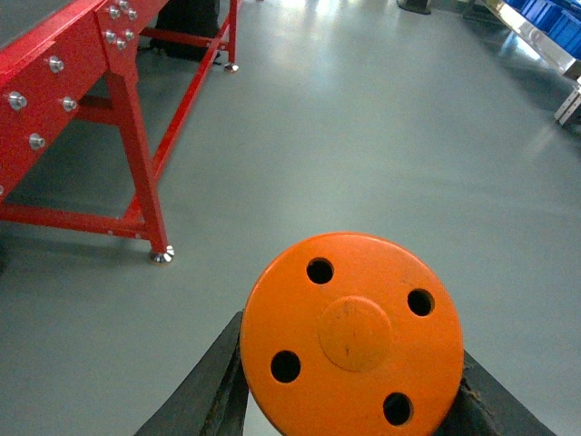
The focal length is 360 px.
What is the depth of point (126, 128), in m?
0.785
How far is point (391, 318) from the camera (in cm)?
7.3
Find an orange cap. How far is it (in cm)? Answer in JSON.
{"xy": [353, 349], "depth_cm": 7.0}
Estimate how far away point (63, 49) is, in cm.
48.2
